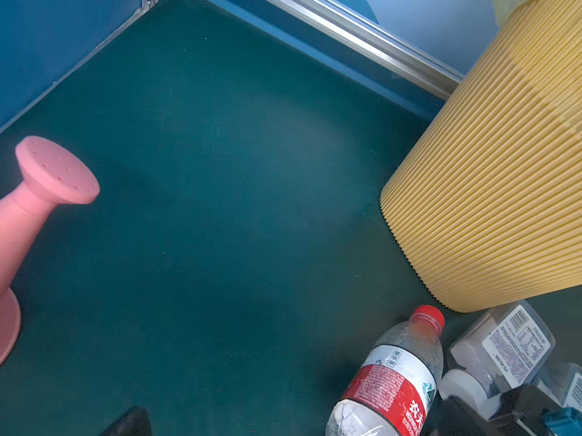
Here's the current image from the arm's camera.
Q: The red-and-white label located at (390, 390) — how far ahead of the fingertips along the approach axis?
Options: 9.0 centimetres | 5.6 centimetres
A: 9.0 centimetres
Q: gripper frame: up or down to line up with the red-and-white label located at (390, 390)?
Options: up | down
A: down
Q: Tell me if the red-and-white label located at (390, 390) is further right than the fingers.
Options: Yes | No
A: Yes
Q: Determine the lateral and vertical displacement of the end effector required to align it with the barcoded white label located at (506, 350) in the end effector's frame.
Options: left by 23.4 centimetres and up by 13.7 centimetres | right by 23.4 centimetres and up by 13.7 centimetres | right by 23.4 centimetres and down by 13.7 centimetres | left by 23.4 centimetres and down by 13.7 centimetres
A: right by 23.4 centimetres and down by 13.7 centimetres
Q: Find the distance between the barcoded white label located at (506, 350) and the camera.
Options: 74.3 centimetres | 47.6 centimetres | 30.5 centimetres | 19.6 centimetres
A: 30.5 centimetres
